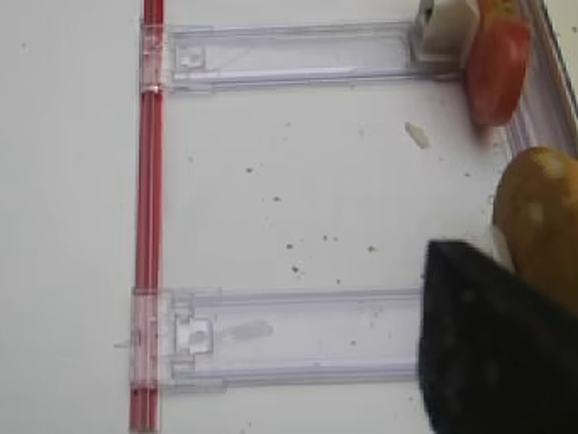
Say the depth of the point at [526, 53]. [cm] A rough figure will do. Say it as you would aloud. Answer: thirty-four centimetres
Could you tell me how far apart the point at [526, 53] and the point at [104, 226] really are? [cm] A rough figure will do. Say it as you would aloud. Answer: nineteen centimetres
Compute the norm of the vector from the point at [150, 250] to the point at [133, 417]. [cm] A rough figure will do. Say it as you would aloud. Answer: seven centimetres
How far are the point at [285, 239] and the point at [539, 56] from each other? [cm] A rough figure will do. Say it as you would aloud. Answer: fifteen centimetres
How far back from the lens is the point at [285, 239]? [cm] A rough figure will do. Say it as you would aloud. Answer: thirty-six centimetres
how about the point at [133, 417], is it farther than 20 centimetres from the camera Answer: yes
